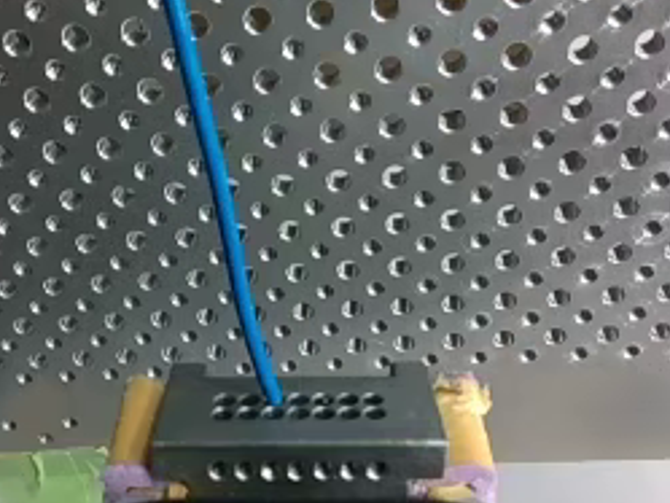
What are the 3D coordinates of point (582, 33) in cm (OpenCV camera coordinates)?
(7.7, -6.8, 26.1)

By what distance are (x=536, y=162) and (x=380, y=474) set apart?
0.21 metres

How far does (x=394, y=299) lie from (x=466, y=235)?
0.04 metres

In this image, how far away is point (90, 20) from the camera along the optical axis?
0.846 ft

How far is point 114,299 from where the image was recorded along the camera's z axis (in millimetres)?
321

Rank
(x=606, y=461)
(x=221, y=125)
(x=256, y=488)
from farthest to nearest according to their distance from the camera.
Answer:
(x=606, y=461)
(x=221, y=125)
(x=256, y=488)

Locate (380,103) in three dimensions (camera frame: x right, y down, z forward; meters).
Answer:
(0.015, -0.049, 0.274)

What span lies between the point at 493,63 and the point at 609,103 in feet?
0.14

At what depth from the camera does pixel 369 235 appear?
0.998 feet

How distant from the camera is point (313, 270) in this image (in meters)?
0.31

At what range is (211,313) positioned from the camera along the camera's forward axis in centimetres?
32.9

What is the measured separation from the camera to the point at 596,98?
10.75 inches

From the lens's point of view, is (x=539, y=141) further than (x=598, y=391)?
No

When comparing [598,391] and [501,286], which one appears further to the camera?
[598,391]

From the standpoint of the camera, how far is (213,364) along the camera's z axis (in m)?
0.34

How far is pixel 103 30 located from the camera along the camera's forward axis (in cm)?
26.0

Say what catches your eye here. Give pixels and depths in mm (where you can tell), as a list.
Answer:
- dark connector block [297, 442]: 96 mm
- blue cable [216, 173]
